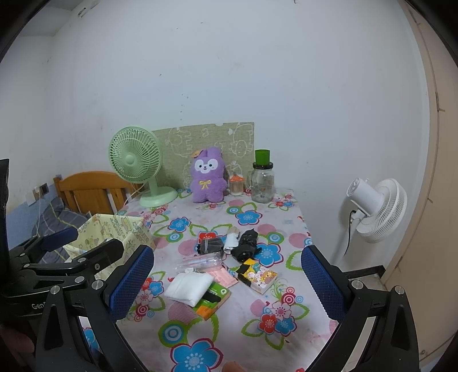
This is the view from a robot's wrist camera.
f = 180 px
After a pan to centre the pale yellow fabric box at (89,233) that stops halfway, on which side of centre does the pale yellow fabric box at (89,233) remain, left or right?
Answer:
left
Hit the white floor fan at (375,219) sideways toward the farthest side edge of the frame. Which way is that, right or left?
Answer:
left
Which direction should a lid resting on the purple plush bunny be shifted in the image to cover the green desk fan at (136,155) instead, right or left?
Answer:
left
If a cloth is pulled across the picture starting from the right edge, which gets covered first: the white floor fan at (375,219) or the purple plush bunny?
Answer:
the white floor fan
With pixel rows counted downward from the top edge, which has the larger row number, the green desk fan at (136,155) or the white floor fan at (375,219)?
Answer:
the white floor fan
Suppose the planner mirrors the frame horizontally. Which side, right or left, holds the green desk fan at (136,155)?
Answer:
right
